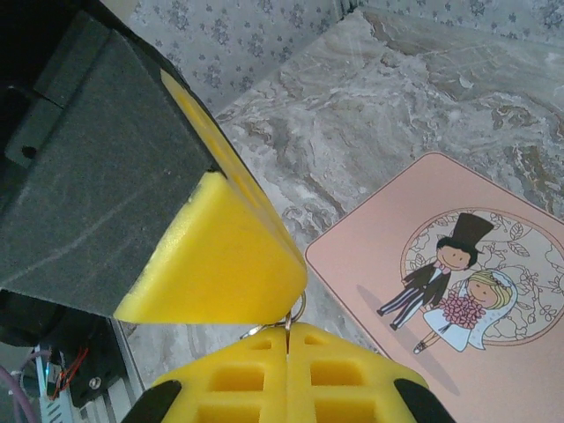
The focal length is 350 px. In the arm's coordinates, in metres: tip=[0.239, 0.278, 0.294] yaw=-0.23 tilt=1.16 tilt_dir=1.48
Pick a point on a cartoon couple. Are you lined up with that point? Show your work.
Cartoon couple: pixel (459, 319)
Where the gripper would land if lowered vertically: (287, 342)
Offset right in the image ~ 0.075 m
Offset up in the image ~ 0.067 m
Image right, in the arm's axes = (cos(yaw), sin(yaw)) = (cos(-0.23), sin(-0.23)) = (0.974, -0.228)
Image up, in the arm's axes = (-sin(yaw), cos(yaw)) = (0.228, 0.974)
Move = offset right * image right + offset up * image up = 0.075 * (0.974, -0.228) + 0.067 * (0.228, 0.974) = (0.088, 0.048) m
New position = tip + move = (0.239, 0.278) + (0.088, 0.048) = (0.327, 0.326) m
Length of the move = sqrt(0.088**2 + 0.048**2) = 0.100 m
Lined up (within 0.02 m)? 0.100 >= 0.02, so no
